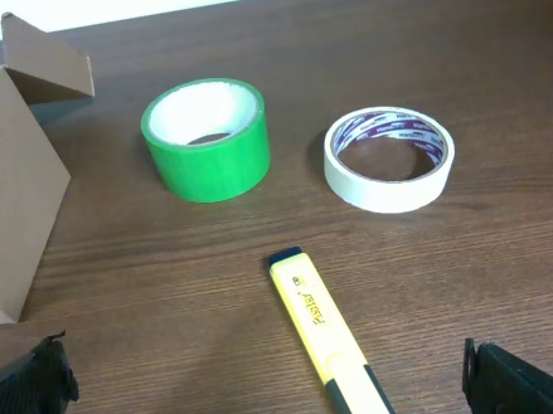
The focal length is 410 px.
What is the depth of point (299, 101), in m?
0.379
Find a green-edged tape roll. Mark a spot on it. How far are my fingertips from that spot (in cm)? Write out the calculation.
Where the fingertips would meet: at (270, 363), depth: about 9.5 cm
Green-edged tape roll: at (212, 170), depth: about 28.1 cm
Forward = object depth - fingertip depth = 28.1 - 9.5 = 18.6 cm
Right of the fingertips: about -4.0 cm
Down from the fingertips: about -6.4 cm
Distance = sqrt(forward^2 + right^2 + down^2) = sqrt(18.6^2 + (-4.0)^2 + (-6.4)^2) = 20.1 cm
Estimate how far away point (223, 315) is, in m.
0.242
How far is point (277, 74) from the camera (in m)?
0.415
